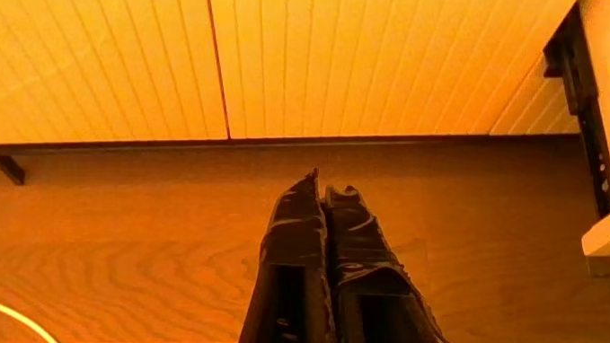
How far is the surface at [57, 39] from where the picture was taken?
0.531m.
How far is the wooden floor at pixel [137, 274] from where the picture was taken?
0.788m.
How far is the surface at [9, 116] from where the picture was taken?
0.642m.
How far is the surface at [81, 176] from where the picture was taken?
0.850m.
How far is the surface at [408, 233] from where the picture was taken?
0.815m.
